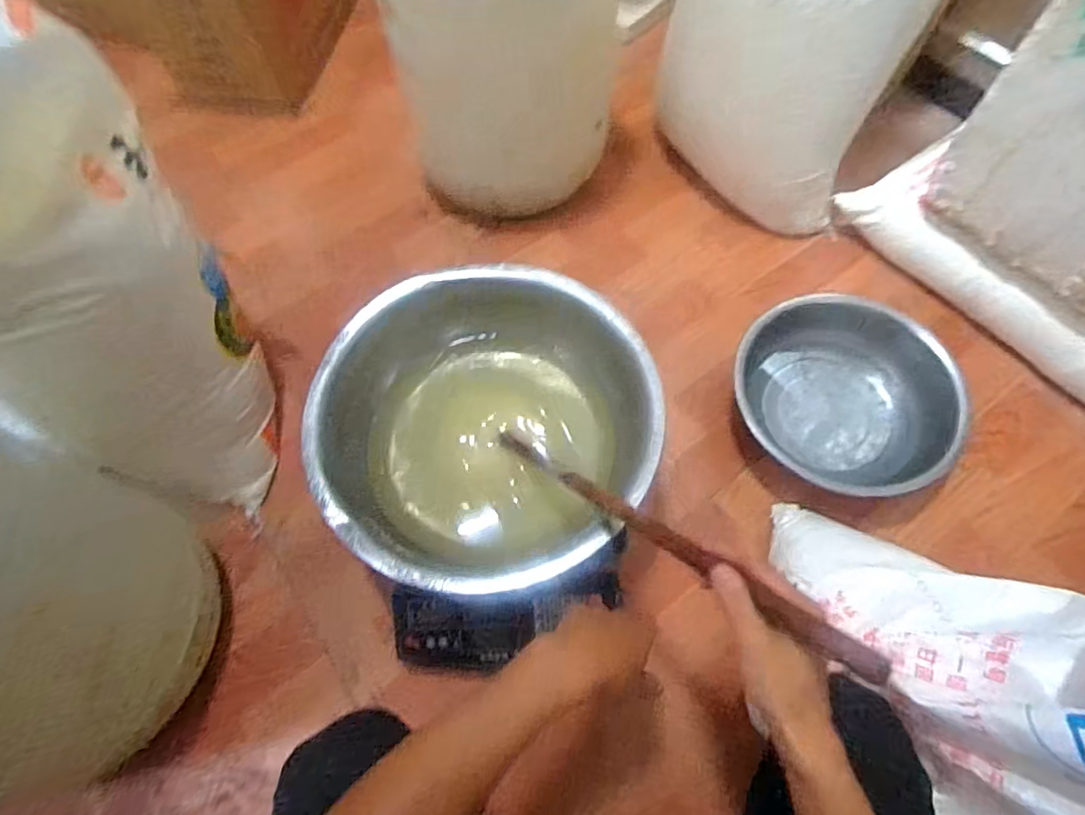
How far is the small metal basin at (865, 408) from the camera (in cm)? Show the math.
Edges: (734, 395), (968, 396)
Physical size ≈ 38.2 cm
Size in pixels = √((968 − 734)² + (396 − 395)²) = 234 px
Focal length ≈ 580 px
Depth = focal length × physical size ÷ size in pixels = 580 × 38.2 ÷ 234 = 94.7 cm
